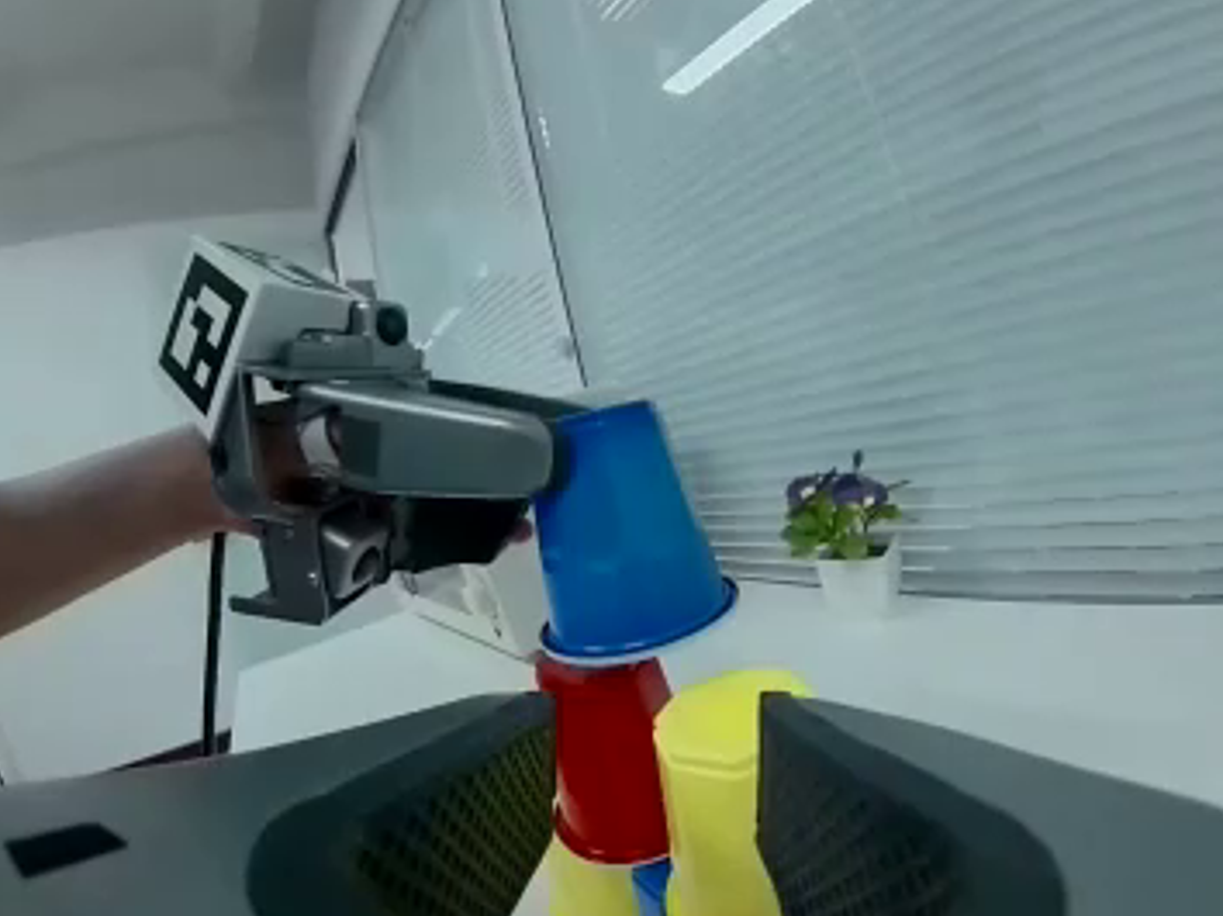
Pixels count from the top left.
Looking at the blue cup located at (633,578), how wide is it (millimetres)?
49 mm
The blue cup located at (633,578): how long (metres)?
0.074 m
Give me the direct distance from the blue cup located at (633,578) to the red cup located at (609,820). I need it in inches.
3.7 in
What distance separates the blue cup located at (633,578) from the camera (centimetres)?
15.3 cm
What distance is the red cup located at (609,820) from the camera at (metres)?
0.160 m
